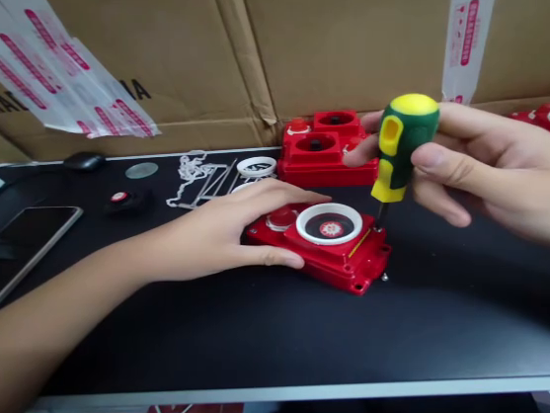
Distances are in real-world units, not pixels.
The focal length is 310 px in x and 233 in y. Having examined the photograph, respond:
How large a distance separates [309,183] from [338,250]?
6.22 inches

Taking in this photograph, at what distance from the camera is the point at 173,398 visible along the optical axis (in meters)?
0.24

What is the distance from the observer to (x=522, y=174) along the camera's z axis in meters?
0.14

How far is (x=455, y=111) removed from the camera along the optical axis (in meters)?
0.15

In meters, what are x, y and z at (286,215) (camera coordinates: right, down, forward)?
(0.012, 0.010, 0.277)

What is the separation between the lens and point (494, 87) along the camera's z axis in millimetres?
366

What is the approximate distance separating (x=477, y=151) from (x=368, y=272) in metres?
0.15

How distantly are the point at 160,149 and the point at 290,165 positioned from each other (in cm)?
24.8

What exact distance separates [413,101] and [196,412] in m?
1.15

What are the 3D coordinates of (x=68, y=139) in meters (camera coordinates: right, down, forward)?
(-0.298, -0.132, 0.500)

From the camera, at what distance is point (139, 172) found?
474 millimetres

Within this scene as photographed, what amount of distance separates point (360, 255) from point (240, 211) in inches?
4.22

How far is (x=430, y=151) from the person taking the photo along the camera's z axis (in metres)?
0.15

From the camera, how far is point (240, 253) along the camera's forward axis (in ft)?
0.83

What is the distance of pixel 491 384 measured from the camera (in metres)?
0.21

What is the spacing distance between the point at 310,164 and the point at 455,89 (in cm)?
23.9

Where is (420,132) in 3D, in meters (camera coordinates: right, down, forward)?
(0.071, -0.048, 0.141)

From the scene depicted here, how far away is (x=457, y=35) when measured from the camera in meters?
0.32
